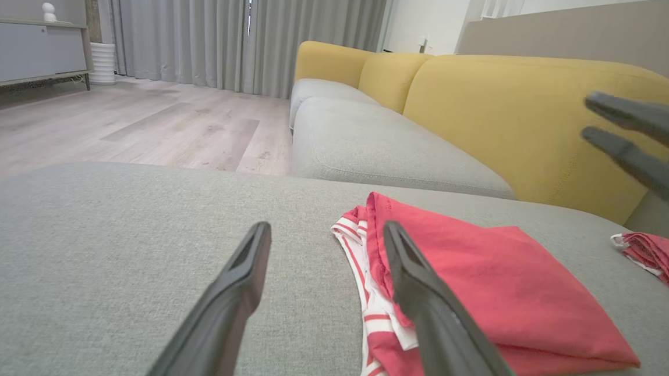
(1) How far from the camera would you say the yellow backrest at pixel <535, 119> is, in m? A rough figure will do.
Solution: approximately 0.77 metres
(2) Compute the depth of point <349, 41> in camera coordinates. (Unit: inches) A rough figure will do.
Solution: approximately 134 inches
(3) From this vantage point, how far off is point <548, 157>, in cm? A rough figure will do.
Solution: approximately 72 centimetres
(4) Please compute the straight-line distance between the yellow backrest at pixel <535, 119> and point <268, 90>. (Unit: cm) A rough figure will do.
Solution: approximately 321 centimetres
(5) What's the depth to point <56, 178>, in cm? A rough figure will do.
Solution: approximately 33 centimetres
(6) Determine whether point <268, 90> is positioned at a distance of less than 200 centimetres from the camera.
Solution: no
